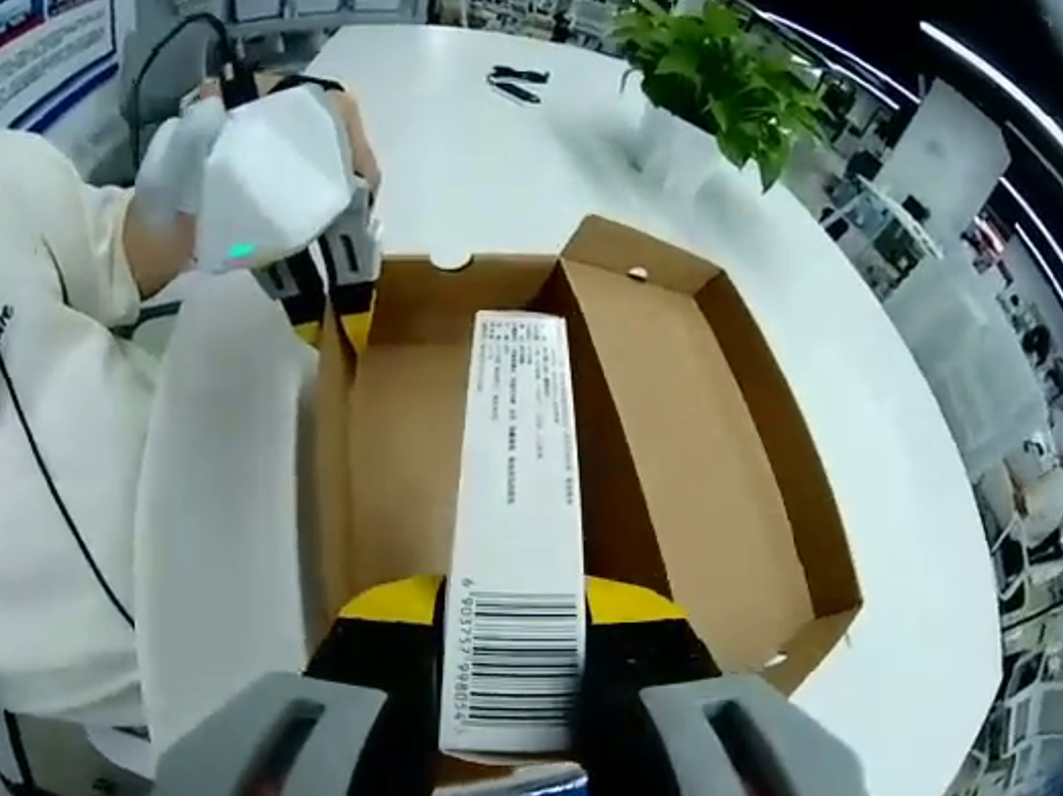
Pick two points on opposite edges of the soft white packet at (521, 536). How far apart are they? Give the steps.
Actual size ≈ 2.6 cm
Endpoints: (455, 533), (581, 539)
Apparent size = √((581 - 455)² + (539 - 533)²) = 126 px
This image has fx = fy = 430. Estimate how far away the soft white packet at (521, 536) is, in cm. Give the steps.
Distance = focal length · actual size / apparent size = 430 · 2.6 / 126 = 8.9 cm
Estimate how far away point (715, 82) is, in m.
0.427
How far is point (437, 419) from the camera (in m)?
0.307
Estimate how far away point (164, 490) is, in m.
0.232
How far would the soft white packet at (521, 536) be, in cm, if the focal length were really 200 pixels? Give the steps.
Distance = focal length · actual size / apparent size = 200 · 2.6 / 126 = 4.1 cm
